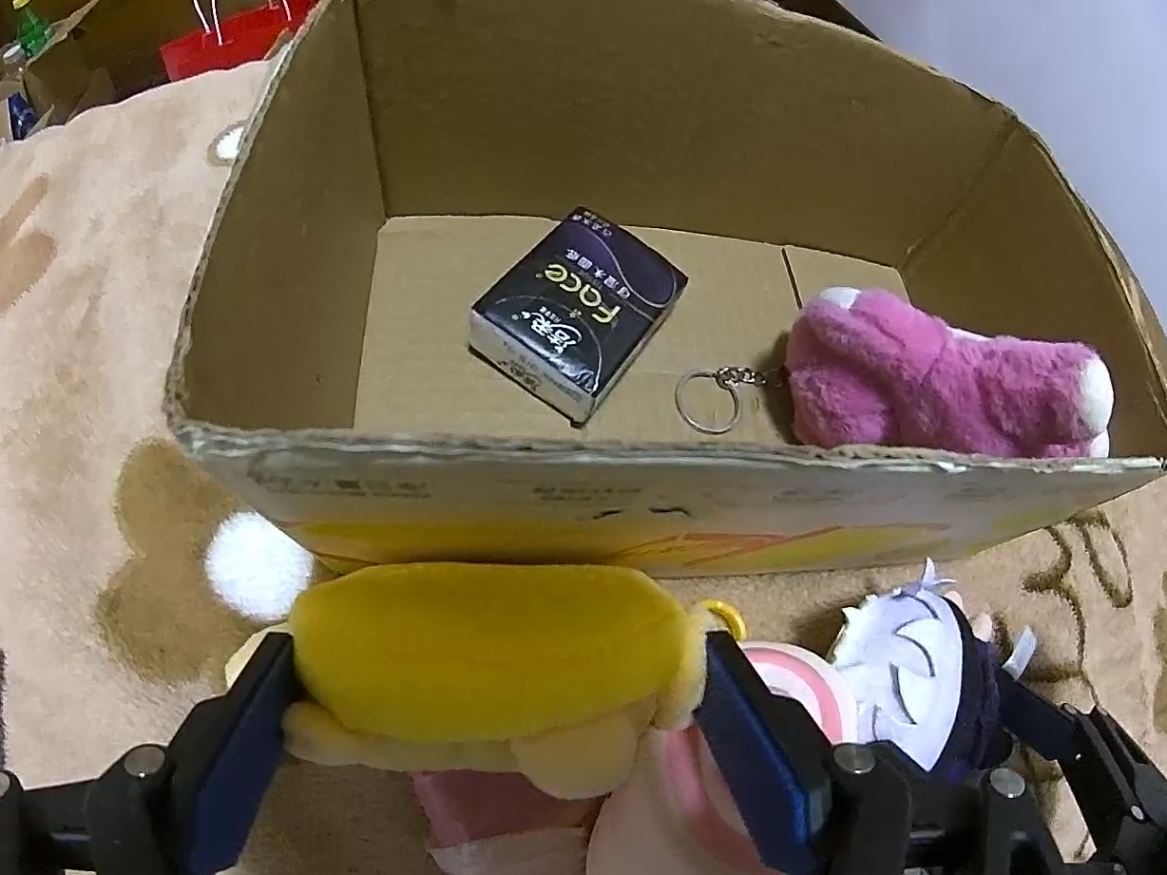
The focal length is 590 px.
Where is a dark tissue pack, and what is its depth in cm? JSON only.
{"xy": [578, 310], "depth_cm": 17.1}
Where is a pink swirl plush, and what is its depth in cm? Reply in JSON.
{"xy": [697, 832], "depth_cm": 9.4}
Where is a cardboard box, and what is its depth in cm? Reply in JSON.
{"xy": [658, 472], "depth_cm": 7.1}
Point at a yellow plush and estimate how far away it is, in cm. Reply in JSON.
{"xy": [478, 653], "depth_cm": 9.5}
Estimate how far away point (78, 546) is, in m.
0.164
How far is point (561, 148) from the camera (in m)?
0.177
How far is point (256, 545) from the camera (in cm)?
17.0
